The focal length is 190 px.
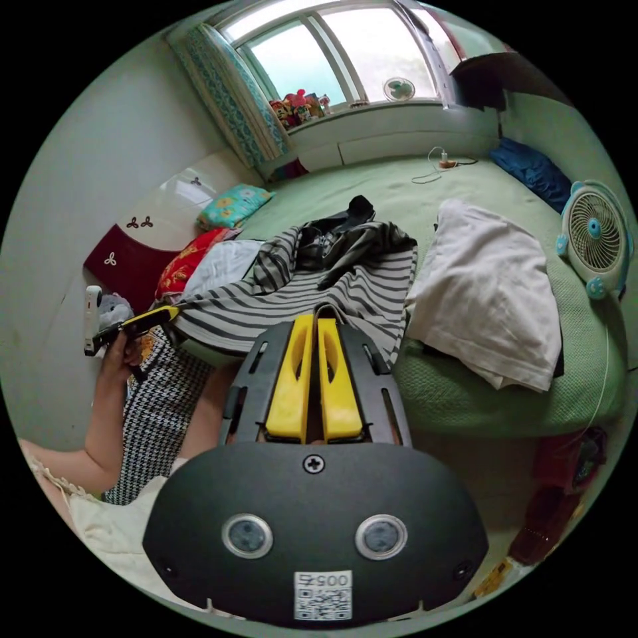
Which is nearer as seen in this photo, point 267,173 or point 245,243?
point 245,243

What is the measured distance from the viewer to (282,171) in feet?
4.101

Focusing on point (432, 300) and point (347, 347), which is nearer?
point (347, 347)

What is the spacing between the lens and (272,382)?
74 millimetres

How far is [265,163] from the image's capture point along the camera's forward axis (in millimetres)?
1193

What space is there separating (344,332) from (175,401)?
93.9 cm

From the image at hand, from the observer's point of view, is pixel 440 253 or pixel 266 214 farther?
pixel 266 214

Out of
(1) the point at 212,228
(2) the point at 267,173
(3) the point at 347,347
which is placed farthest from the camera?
(2) the point at 267,173

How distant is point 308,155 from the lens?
108.7cm

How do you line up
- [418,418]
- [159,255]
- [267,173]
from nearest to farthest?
1. [418,418]
2. [159,255]
3. [267,173]

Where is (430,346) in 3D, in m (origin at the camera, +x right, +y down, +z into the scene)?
(0.165, 0.036, 0.250)

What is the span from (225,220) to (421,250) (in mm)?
1030

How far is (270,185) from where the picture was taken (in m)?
1.329

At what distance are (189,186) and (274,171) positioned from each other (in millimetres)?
727

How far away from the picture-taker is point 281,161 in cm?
116.5

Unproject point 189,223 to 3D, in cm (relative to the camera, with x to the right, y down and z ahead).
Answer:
(-85.1, -63.6, 91.5)

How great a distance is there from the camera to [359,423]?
0.201 ft

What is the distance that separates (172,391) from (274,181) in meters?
1.732

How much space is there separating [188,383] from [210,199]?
1.205m

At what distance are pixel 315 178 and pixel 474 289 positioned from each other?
1290 mm

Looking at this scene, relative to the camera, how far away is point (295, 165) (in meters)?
1.180

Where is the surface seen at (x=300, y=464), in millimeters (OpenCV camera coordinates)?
(-6, 41, 44)

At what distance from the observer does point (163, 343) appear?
2.056ft
